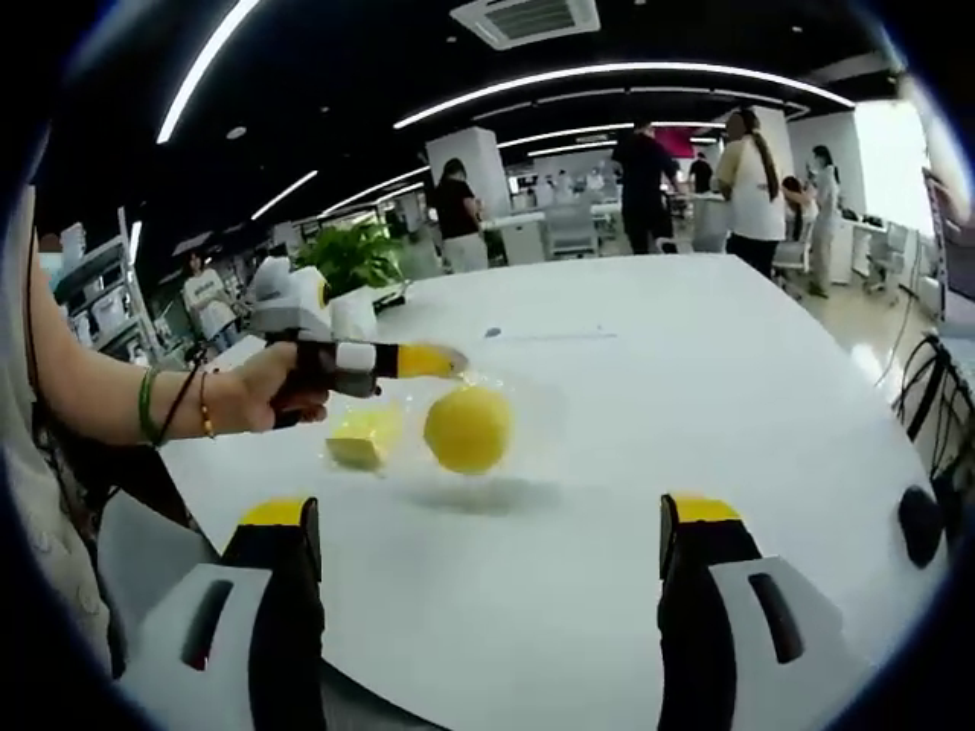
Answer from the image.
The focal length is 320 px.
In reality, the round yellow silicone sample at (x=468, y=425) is 7.1 centimeters wide.
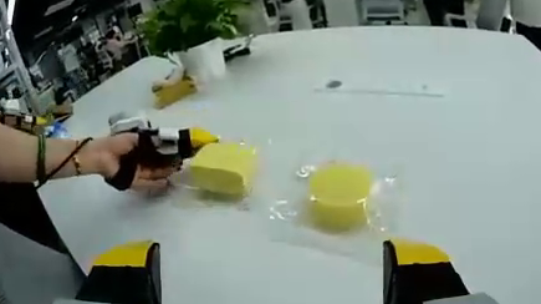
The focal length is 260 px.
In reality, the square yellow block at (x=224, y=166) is 9.5 centimeters wide.
